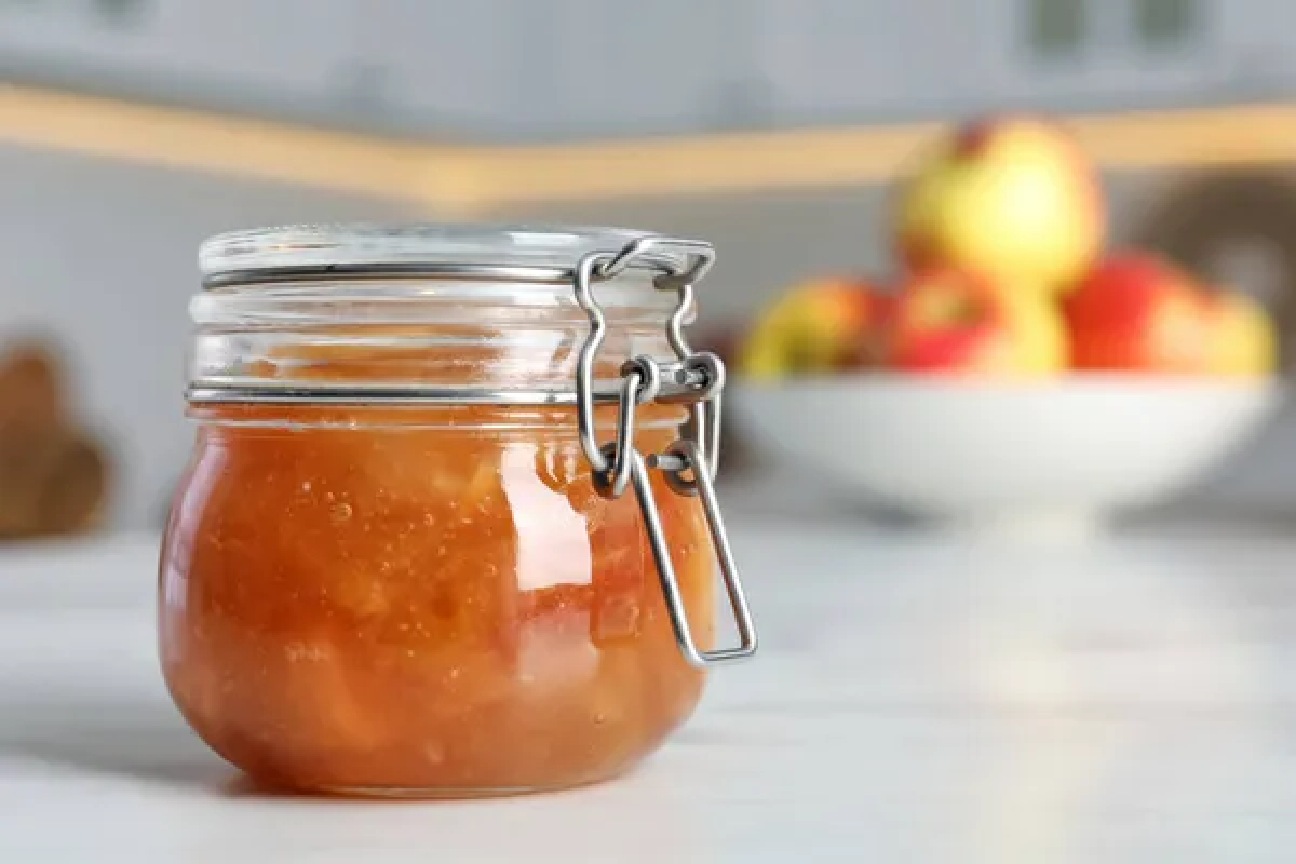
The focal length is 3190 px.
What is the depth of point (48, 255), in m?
1.721
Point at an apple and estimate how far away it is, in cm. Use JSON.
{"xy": [1003, 204], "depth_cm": 125.5}
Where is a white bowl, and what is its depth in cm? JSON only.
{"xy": [1003, 439], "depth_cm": 114.0}
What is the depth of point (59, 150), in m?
1.730
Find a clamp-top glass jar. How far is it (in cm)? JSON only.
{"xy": [446, 508], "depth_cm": 59.5}
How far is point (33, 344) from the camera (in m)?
1.683
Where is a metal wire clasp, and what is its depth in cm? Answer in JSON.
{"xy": [685, 452], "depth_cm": 61.9}
